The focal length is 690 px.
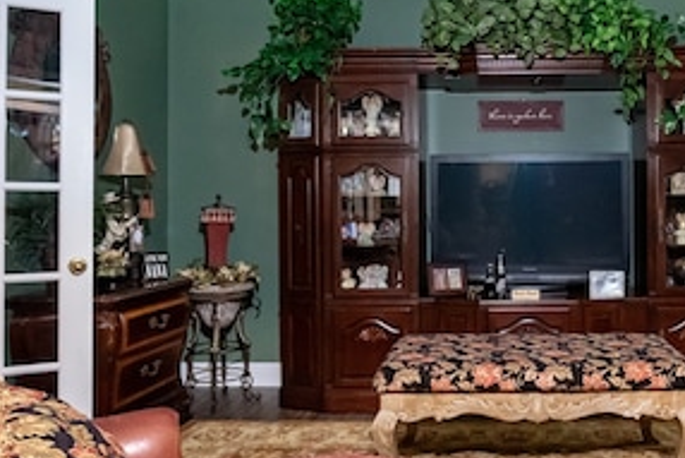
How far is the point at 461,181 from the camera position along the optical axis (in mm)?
4240

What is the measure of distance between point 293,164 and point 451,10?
1306mm

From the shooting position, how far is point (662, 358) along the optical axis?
255 cm

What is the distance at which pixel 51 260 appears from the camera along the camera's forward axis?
132 inches

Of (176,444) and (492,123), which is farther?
(492,123)

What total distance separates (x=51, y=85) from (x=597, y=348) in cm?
261

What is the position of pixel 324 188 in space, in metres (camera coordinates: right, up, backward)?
(-0.07, 0.24, -4.20)

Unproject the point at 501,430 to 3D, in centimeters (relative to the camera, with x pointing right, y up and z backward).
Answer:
(85, -106, -355)

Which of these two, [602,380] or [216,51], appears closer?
[602,380]

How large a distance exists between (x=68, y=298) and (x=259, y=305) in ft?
5.25

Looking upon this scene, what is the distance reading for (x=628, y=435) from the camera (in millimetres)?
3261

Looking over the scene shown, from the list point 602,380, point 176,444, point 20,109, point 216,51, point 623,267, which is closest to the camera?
point 176,444

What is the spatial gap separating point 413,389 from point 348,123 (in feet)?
6.64

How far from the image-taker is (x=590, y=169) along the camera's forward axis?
403 centimetres

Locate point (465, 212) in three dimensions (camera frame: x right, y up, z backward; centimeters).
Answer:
(78, 10, -423)

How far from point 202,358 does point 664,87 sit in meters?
3.43

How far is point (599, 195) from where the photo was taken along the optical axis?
13.2ft

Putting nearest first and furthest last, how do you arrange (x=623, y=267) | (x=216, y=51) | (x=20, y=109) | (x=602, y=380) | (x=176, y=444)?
1. (x=176, y=444)
2. (x=602, y=380)
3. (x=20, y=109)
4. (x=623, y=267)
5. (x=216, y=51)

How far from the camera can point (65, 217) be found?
3.36 meters

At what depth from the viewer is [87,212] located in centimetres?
339

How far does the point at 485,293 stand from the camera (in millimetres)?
4103

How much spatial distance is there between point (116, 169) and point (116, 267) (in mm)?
576

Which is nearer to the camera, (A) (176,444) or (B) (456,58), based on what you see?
(A) (176,444)
